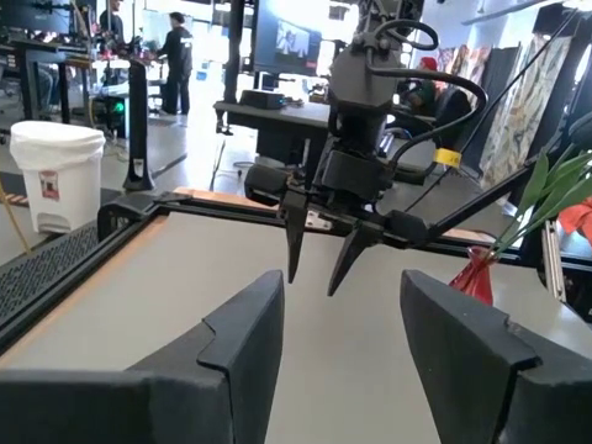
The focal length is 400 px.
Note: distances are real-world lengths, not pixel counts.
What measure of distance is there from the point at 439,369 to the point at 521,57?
15.623 ft

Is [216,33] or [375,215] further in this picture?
[216,33]

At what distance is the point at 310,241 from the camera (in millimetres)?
721

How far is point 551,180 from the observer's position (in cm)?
42.7

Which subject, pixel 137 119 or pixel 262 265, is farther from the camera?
pixel 137 119

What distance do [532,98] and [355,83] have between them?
4114 millimetres

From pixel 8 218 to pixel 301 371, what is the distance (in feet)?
8.775

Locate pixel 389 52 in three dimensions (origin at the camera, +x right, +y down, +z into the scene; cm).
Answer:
(8.3, -15.2, 35.5)

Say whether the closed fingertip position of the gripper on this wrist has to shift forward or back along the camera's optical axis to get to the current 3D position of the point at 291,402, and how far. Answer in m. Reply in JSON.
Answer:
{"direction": "forward", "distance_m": 0.271}

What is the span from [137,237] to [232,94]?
82.0 centimetres

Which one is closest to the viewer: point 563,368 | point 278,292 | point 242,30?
point 563,368

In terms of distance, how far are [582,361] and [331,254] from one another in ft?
2.055

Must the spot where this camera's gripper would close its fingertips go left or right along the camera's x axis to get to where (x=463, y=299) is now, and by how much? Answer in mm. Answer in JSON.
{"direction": "right", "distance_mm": 22}

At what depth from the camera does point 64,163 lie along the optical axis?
7.068ft

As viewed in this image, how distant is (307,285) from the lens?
0.580 meters

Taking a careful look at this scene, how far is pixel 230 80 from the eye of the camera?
1322 mm

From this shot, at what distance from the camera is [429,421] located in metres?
0.378

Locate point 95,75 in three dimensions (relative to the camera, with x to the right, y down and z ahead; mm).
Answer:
(-1906, -1392, 3851)

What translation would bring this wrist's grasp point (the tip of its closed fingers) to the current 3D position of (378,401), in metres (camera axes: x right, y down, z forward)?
(0.069, 0.159, 0.284)

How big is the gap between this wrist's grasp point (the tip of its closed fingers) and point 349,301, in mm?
460

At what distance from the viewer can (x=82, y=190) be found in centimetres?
228.5

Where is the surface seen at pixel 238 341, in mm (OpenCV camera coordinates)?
(-10, 20, 67)

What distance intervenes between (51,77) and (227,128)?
3.348 m

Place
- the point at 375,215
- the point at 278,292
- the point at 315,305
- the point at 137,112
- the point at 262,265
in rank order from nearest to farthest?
1. the point at 278,292
2. the point at 375,215
3. the point at 315,305
4. the point at 262,265
5. the point at 137,112

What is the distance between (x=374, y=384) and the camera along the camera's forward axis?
415 millimetres

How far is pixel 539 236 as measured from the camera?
723 millimetres
